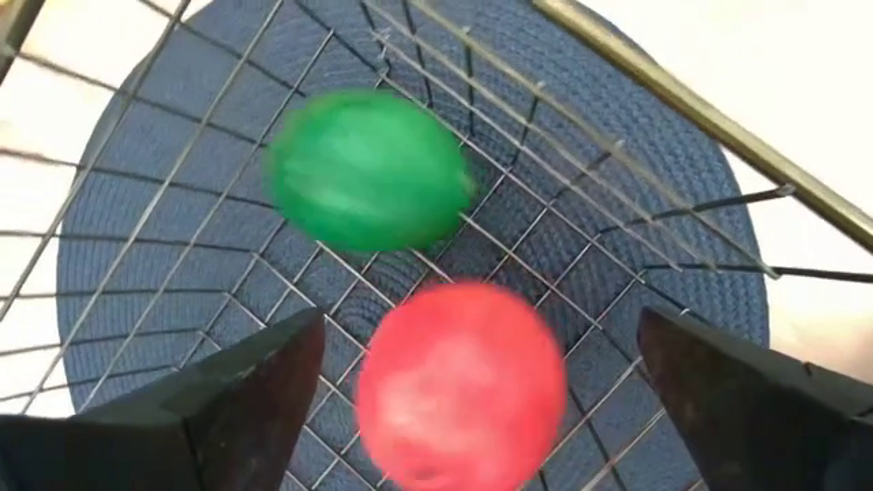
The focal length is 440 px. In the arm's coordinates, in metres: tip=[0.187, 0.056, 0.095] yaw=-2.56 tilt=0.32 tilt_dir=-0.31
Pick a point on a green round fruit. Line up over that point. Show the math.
Green round fruit: at (368, 172)
Going straight down, the gripper lands at: (505, 262)
Offset right in the picture ≈ -0.040 m
Offset up in the picture ≈ 0.039 m
Picture right, in the arm's axes = (cos(yaw), sin(yaw)) = (cos(-2.56), sin(-2.56)) = (-0.836, -0.549)
Picture up, in the arm's axes = (-sin(yaw), cos(yaw)) = (0.549, -0.836)
Move = offset right × picture right + offset up × picture up = -0.040 × (-0.836, -0.549) + 0.039 × (0.549, -0.836) = (0.055, -0.011) m
Target = tip + move = (0.187, 0.056) + (0.055, -0.011) = (0.242, 0.045) m
Length of the move = √(0.055² + (-0.011)²) = 0.056 m
Lined up before moving (within 0.02 m)? 0.056 ≥ 0.02, so no
